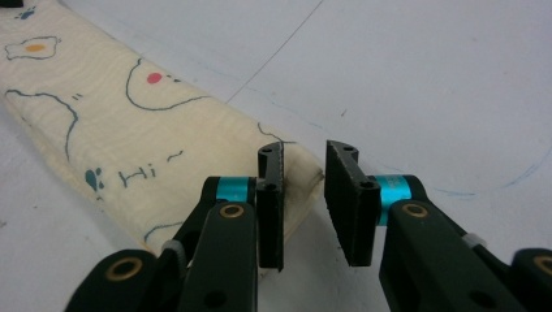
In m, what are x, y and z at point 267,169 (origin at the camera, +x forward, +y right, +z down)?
(0.079, -0.002, 0.004)

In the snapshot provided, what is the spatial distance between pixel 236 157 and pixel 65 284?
3.91 inches

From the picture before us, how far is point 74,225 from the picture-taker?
13.8cm

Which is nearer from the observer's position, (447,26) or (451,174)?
(451,174)

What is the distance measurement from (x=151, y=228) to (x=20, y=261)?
0.100 metres

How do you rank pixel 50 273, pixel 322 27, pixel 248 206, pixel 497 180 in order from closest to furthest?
pixel 248 206 → pixel 497 180 → pixel 50 273 → pixel 322 27

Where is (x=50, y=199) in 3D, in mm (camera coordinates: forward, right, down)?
(148, -119, 23)

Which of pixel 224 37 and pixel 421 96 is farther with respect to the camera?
pixel 224 37

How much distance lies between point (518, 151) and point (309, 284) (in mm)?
98

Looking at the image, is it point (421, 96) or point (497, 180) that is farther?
point (421, 96)

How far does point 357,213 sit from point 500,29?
0.136 m

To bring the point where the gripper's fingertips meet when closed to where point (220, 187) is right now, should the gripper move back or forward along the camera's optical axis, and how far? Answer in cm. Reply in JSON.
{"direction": "back", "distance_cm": 3.2}

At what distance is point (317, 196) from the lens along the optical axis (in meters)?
0.103

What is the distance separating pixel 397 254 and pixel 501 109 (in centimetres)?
10.1

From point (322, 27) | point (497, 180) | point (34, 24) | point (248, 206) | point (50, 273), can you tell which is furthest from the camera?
point (34, 24)

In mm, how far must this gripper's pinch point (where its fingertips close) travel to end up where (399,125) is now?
53

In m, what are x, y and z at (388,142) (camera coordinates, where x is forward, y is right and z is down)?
(0.124, 0.050, -0.006)

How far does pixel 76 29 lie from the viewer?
179 millimetres

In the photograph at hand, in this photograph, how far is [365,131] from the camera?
0.421 feet

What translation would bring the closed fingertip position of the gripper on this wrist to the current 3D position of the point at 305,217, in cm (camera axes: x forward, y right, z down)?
(0.0, 0.3, 1.8)

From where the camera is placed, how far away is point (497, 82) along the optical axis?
0.414 feet

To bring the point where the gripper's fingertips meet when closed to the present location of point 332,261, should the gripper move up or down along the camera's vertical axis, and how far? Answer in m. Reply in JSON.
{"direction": "down", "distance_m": 0.034}

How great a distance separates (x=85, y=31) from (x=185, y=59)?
0.066m

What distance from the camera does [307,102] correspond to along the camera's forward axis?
142 mm

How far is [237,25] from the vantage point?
0.179 meters

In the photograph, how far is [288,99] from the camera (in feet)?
0.476

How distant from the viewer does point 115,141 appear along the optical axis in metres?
0.112
